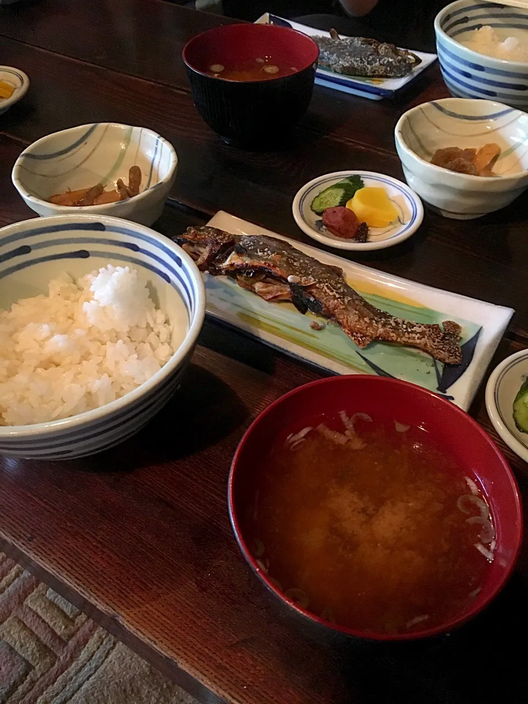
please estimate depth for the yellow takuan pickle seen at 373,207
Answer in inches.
The estimated depth of the yellow takuan pickle seen at 373,207 from the camera is 22.5 in.
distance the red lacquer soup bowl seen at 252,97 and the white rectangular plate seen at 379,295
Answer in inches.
In the real scene, the red lacquer soup bowl seen at 252,97 and the white rectangular plate seen at 379,295 are separated by 7.6 in, point to point.
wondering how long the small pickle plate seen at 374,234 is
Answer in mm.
The physical length of the small pickle plate seen at 374,234 comes to roughly 98 mm.
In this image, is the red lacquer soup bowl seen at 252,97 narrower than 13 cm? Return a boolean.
true
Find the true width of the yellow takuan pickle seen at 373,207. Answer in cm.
The width across the yellow takuan pickle seen at 373,207 works out to 3.5 cm.
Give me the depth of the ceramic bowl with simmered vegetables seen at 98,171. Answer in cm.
The estimated depth of the ceramic bowl with simmered vegetables seen at 98,171 from the camera is 58.9 cm.
